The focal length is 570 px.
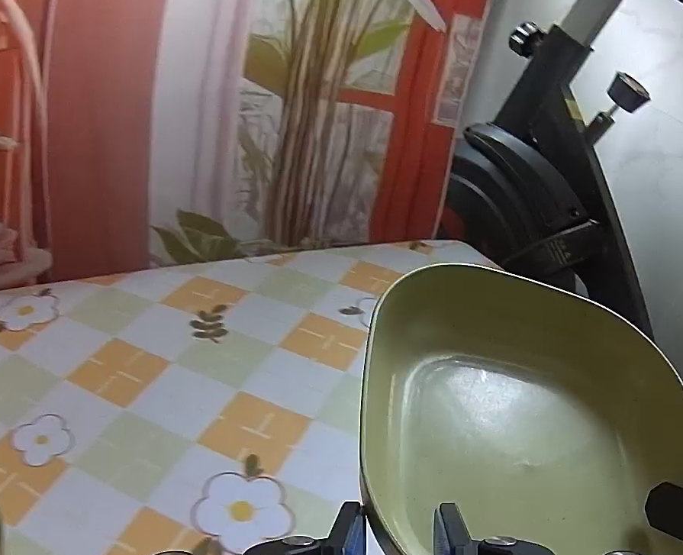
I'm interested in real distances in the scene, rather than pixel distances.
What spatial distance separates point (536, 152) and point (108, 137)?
519 mm

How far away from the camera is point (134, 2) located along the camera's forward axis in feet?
1.435

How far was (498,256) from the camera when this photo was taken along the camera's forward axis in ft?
2.568

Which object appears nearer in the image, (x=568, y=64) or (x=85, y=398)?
(x=85, y=398)

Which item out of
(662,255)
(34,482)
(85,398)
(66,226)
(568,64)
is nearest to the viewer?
(34,482)

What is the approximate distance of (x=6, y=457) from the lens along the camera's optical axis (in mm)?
279

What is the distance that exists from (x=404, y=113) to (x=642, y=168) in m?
0.486

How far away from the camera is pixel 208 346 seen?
15.45 inches

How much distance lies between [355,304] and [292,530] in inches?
8.64

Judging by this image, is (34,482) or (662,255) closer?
(34,482)

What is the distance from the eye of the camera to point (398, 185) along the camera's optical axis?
0.701 metres

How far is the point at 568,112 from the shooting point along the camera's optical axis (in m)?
0.671

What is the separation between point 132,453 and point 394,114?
47.8 cm

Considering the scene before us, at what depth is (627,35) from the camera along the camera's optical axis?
817 millimetres

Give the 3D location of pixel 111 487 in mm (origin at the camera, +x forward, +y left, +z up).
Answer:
(279, 127, -108)

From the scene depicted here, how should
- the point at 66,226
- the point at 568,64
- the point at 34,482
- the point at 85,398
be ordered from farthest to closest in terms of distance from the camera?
the point at 568,64 > the point at 66,226 > the point at 85,398 > the point at 34,482

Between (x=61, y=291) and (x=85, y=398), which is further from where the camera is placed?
(x=61, y=291)

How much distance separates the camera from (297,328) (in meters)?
0.424

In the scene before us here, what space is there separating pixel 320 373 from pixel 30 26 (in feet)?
1.234

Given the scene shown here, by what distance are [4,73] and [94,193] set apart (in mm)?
157

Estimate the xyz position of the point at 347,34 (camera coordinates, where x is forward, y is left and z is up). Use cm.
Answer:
(55.8, -0.2, 25.3)

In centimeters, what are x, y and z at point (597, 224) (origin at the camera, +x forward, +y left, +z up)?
(66.9, -31.6, 7.5)

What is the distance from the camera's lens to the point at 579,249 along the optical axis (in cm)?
68.1
